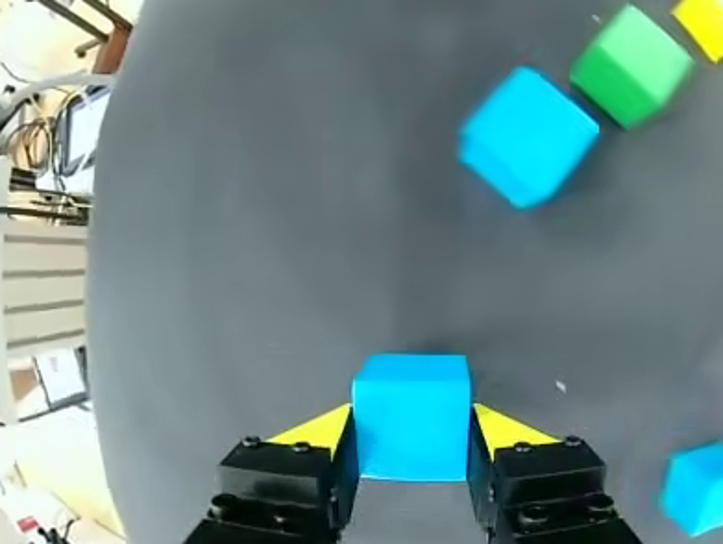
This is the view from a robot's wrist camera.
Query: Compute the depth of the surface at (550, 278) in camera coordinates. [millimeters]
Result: 123 mm
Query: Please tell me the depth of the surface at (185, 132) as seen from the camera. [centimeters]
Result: 15.1 cm
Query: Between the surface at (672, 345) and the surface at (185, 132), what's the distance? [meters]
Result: 0.218 m
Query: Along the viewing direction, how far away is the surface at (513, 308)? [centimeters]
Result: 12.6 cm
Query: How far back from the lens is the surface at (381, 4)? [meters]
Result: 0.132 m
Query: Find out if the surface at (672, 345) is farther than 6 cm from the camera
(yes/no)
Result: Yes
